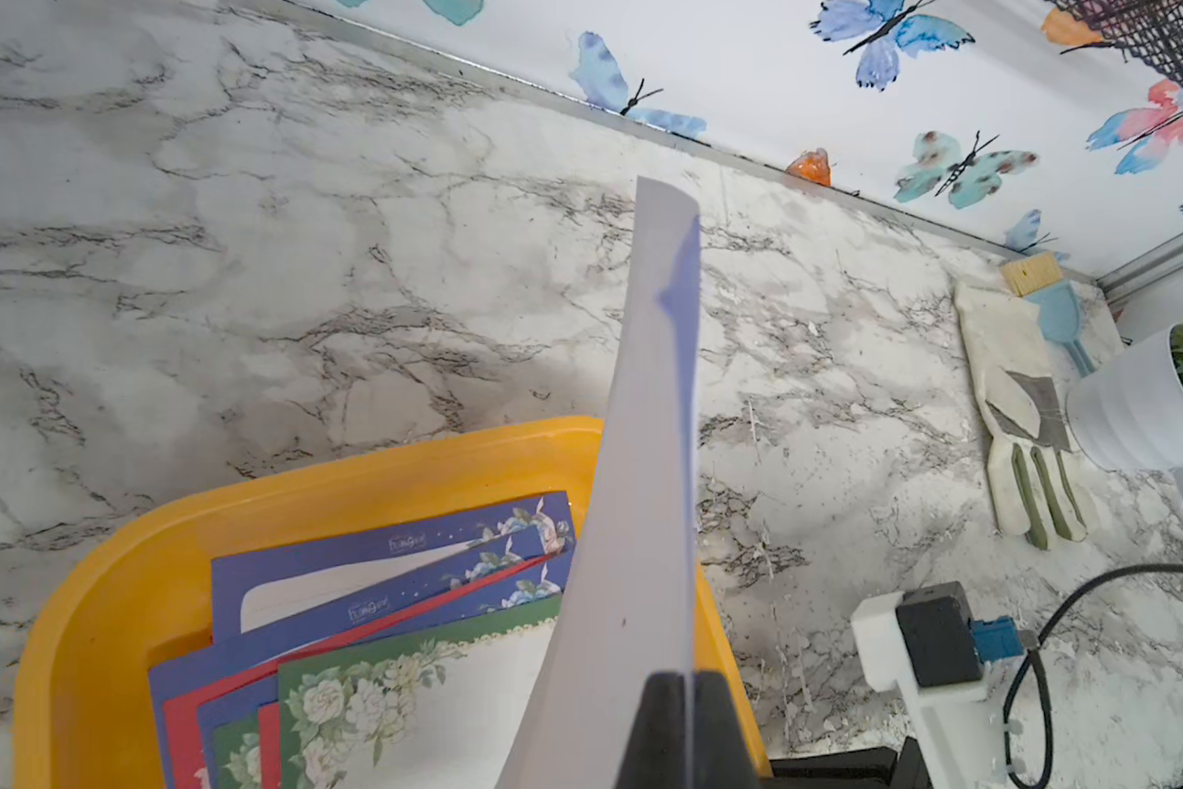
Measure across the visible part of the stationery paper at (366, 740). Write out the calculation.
Physical size ≈ 10.1 cm
Edge pixels: (281, 740), (510, 740)
Apparent size = 510 - 281 = 229 px
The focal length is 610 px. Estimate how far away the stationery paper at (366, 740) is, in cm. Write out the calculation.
Depth = focal length * physical size / apparent size = 610 * 10.1 / 229 = 26.9 cm
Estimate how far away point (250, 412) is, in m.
0.316
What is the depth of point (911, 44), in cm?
51.0
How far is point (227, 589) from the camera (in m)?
0.270
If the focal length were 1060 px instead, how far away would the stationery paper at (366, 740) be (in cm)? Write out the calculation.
Depth = focal length * physical size / apparent size = 1060 * 10.1 / 229 = 46.8 cm
